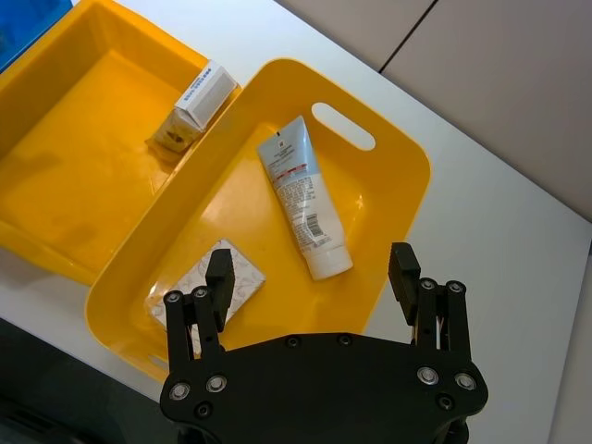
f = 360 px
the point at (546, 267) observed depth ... 508mm
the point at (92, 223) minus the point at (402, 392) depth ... 271mm
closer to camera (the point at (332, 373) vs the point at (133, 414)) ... the point at (332, 373)
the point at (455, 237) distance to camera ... 479mm
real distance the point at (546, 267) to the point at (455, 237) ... 152mm
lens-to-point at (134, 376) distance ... 360mm
